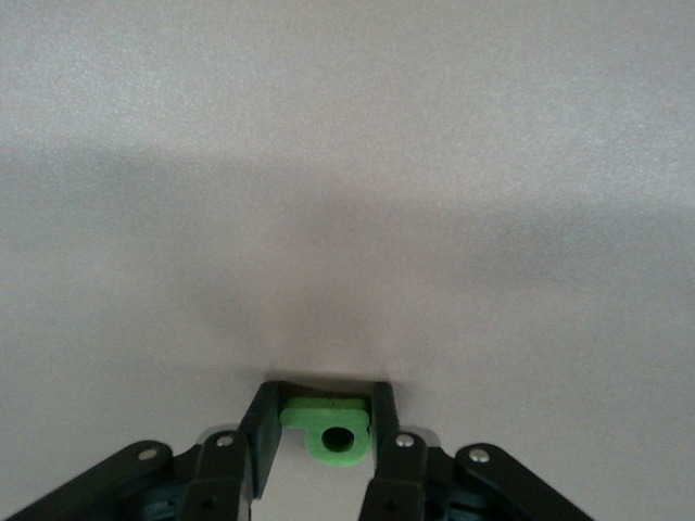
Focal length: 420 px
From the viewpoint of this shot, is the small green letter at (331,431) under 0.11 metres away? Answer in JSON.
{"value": false}

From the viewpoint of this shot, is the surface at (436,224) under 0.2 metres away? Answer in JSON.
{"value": true}

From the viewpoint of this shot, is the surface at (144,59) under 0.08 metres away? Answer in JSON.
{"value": false}

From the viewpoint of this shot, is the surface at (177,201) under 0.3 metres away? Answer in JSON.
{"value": true}

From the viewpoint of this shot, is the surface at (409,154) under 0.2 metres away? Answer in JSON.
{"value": true}

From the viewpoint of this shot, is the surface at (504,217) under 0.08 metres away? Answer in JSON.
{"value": false}

